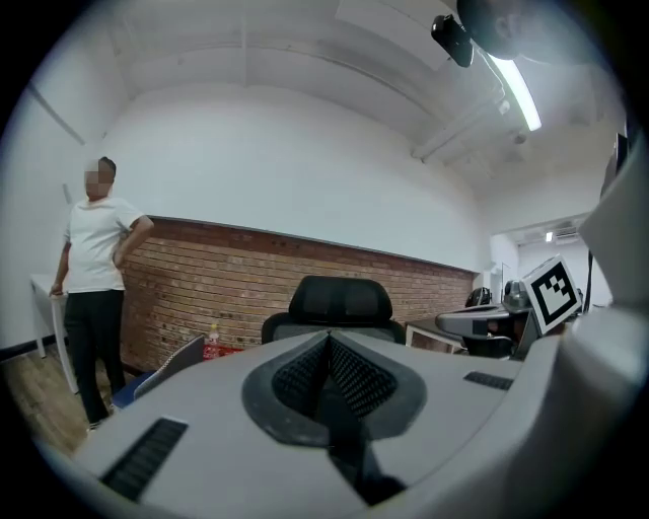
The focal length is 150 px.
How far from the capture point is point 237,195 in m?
0.913

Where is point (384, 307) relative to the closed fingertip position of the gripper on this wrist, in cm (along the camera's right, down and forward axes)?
(19.7, 11.8, 38.5)

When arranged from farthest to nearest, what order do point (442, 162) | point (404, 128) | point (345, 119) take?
point (442, 162), point (404, 128), point (345, 119)

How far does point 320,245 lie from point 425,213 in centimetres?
123.8

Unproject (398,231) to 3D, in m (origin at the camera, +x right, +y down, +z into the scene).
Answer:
(0.668, -0.246, 1.322)

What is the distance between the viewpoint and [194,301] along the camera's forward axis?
2.838 feet

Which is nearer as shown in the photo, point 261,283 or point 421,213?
point 261,283

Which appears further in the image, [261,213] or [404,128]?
[404,128]

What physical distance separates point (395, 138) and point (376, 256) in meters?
1.509

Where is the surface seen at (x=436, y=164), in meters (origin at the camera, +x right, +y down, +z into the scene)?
(1.602, -1.353, 1.717)

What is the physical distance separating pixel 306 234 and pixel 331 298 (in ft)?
2.118

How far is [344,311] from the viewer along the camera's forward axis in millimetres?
498

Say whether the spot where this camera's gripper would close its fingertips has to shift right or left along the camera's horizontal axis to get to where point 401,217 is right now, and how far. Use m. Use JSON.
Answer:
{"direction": "right", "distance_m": 0.714}

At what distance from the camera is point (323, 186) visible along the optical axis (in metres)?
1.119

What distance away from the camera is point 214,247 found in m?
0.949

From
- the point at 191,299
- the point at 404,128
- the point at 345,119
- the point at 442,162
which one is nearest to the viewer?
the point at 191,299

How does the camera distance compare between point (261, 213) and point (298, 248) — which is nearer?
point (261, 213)

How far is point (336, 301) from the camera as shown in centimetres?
49.8

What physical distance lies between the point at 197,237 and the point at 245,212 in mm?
427

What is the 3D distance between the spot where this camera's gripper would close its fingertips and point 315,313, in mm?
399

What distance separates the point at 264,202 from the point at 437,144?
193.7 centimetres

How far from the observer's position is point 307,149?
109.8 cm

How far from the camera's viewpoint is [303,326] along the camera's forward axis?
49.0 cm

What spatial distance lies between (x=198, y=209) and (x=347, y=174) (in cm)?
116.2

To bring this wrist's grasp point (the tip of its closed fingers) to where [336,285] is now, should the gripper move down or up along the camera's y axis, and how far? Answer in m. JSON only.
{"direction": "down", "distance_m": 0.042}

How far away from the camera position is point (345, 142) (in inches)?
48.31

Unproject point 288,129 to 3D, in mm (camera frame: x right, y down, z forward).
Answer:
(-315, -1103, 1058)
